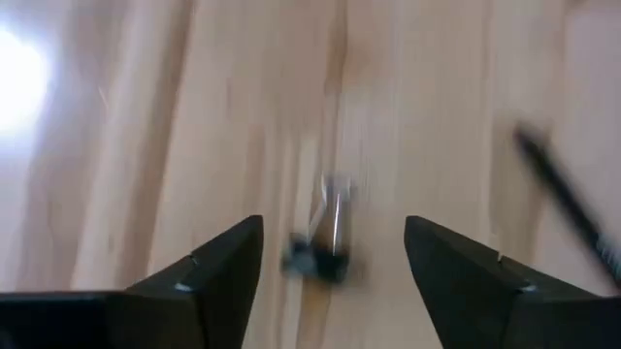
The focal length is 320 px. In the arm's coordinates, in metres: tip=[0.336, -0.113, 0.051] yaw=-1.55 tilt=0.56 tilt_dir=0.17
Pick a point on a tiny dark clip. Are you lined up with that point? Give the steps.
Tiny dark clip: pixel (323, 247)
Going straight down, the gripper lands at: (342, 235)
Error right in the picture ≈ -0.011 m
Error up in the picture ≈ -0.006 m
Picture right, in the arm's axes = (cos(yaw), sin(yaw)) = (cos(-1.55), sin(-1.55)) = (0.021, -1.000)
Picture up, in the arm's axes = (-sin(yaw), cos(yaw)) = (1.000, 0.021)
Move = error right × picture right + error up × picture up = -0.011 × (0.021, -1.000) + (-0.006) × (1.000, 0.021) = (-0.006, 0.011) m
New position = tip + move = (0.336, -0.113) + (-0.006, 0.011) = (0.330, -0.102) m
Distance to move = √((-0.006)² + 0.011²) = 0.013 m
Lined up (within 0.02 m)? 0.013 < 0.02, so yes
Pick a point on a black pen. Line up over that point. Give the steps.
Black pen: pixel (568, 208)
Going straight down, the gripper lands at: (342, 235)
Error right in the picture ≈ 0.121 m
Error up in the picture ≈ 0.013 m
Picture right, in the arm's axes = (cos(yaw), sin(yaw)) = (cos(-1.55), sin(-1.55)) = (0.021, -1.000)
Picture up, in the arm's axes = (-sin(yaw), cos(yaw)) = (1.000, 0.021)
Move = error right × picture right + error up × picture up = 0.121 × (0.021, -1.000) + 0.013 × (1.000, 0.021) = (0.016, -0.121) m
New position = tip + move = (0.336, -0.113) + (0.016, -0.121) = (0.352, -0.234) m
Distance to move = √(0.016² + (-0.121)²) = 0.122 m
Lined up already (within 0.02 m)? 0.122 ≥ 0.02, so no
